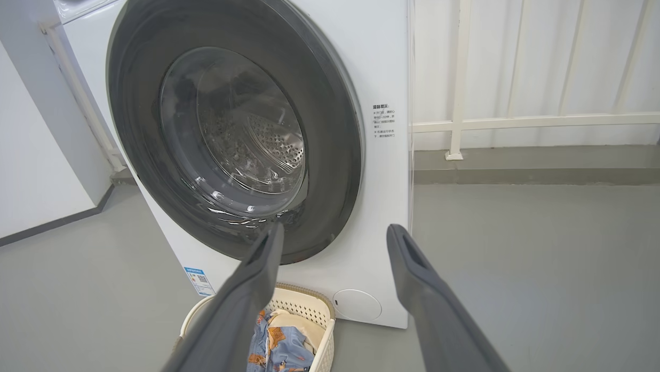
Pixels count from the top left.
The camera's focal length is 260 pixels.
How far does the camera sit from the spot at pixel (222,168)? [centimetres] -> It's 54.5 centimetres away.
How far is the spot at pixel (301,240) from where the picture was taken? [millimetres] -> Estimated at 458 millimetres.
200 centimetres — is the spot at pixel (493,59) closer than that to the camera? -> Yes.
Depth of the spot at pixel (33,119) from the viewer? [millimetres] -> 1136 millimetres.
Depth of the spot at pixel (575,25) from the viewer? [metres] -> The spot at pixel (575,25) sits about 0.855 metres away.
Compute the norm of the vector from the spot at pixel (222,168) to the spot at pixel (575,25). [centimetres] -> Straight line: 122.0 centimetres.
